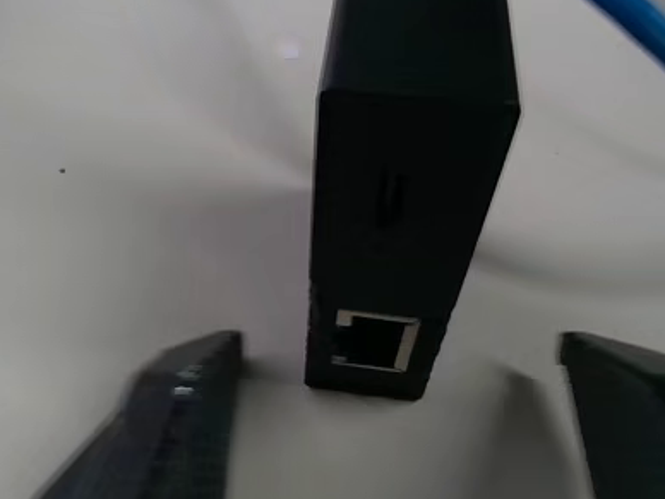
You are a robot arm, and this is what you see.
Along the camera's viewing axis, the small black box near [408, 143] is 0.068 metres out.
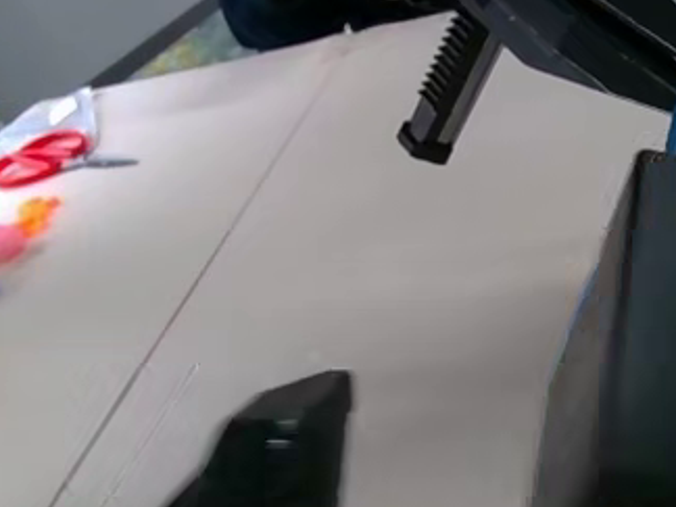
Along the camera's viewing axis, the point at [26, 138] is 0.814 metres out.
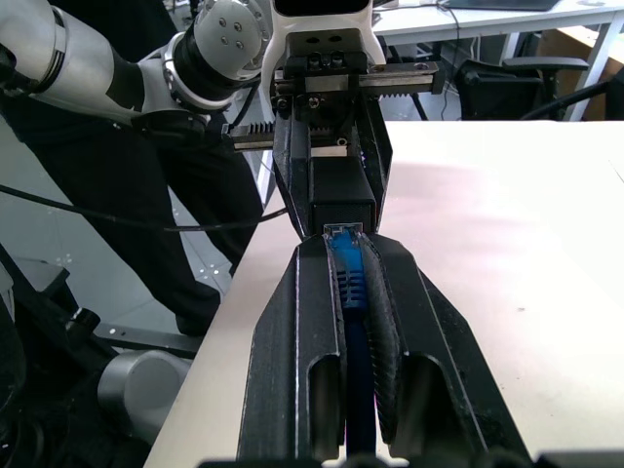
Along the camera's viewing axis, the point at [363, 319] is 0.075 metres out.
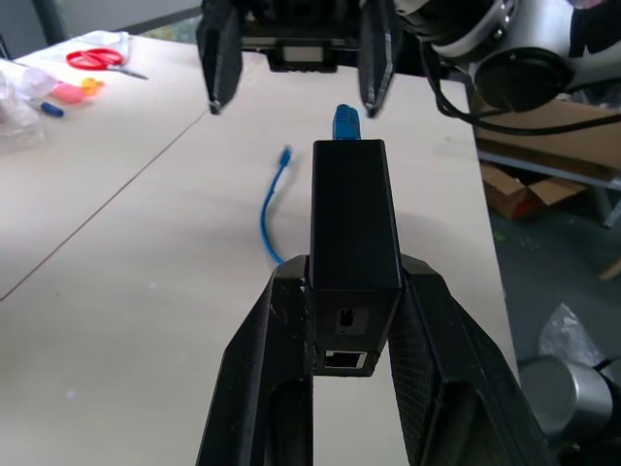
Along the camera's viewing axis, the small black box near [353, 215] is 0.086 metres out.
